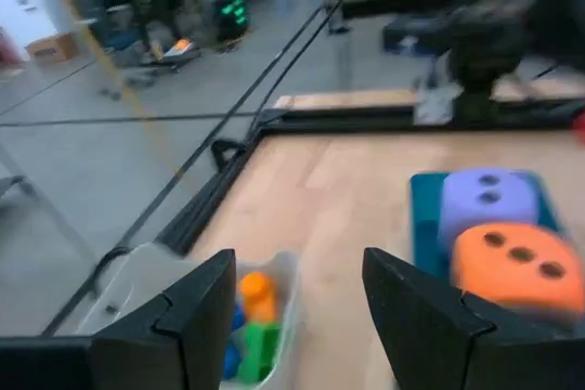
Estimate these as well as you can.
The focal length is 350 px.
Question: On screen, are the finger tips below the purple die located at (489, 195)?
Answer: yes

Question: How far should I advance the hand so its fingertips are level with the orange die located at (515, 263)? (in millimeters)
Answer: about 144 mm

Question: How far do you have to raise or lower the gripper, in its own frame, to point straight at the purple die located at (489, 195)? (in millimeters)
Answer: 56 mm down

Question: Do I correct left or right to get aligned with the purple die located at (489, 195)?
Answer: right

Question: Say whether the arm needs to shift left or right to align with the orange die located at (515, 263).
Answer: right

